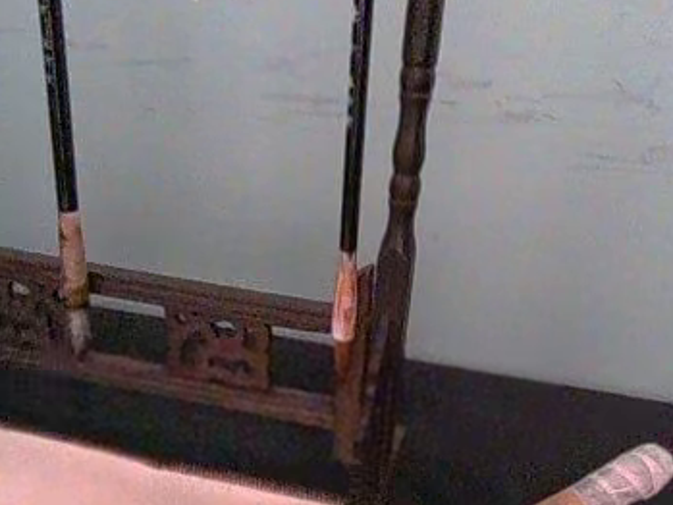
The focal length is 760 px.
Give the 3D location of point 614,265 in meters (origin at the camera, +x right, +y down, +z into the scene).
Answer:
(0.169, 0.007, 0.448)

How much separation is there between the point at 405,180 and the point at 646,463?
0.135m

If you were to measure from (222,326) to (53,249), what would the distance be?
26.6 cm

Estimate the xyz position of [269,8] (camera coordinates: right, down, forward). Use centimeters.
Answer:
(-3.7, -14.0, 45.7)

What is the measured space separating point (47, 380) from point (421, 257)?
0.230 metres

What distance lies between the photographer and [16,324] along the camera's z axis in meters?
0.375

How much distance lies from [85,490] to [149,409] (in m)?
0.062

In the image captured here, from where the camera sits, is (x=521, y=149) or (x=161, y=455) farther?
(x=521, y=149)

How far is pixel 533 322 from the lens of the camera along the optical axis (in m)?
0.476

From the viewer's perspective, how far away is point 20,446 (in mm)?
401

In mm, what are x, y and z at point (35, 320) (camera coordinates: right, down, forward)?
(-138, 33, 371)

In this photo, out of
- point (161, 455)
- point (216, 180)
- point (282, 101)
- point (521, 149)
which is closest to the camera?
point (161, 455)

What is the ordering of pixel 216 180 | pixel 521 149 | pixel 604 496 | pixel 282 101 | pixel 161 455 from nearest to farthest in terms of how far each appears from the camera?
pixel 604 496, pixel 161 455, pixel 521 149, pixel 282 101, pixel 216 180

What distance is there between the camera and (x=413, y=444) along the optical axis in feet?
1.358

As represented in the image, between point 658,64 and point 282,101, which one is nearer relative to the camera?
point 658,64

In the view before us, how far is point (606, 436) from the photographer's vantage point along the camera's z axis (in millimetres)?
421

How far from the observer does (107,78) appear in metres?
0.503

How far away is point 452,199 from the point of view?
463mm

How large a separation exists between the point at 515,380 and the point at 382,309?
203mm

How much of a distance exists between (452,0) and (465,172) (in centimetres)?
9.7

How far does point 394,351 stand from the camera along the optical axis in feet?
1.026

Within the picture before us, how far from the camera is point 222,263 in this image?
52.7 cm

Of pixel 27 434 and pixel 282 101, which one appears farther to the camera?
pixel 282 101
